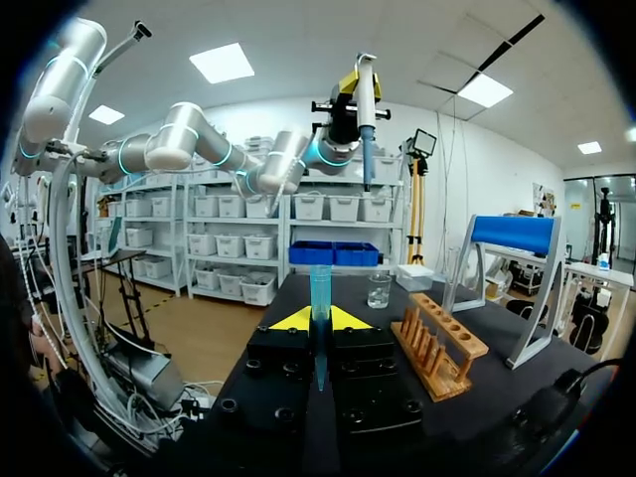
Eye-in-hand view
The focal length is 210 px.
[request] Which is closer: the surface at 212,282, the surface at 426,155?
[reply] the surface at 426,155
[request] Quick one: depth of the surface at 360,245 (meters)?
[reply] 2.37 m
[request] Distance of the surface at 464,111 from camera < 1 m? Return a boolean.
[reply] false
